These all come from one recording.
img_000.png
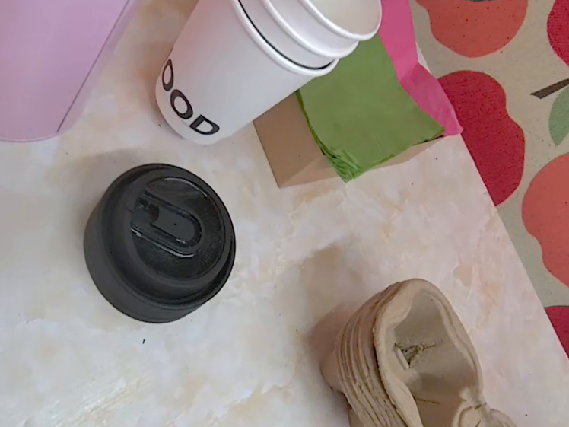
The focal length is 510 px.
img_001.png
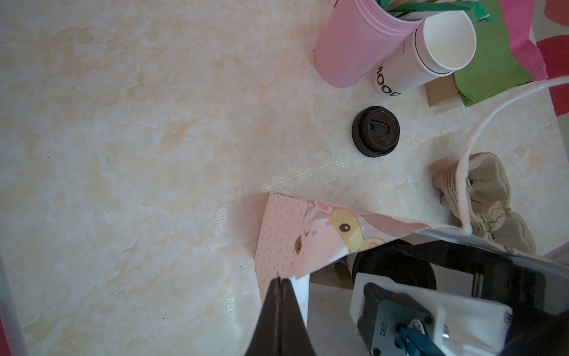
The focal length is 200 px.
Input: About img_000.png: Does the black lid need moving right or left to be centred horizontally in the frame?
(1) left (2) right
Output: 2
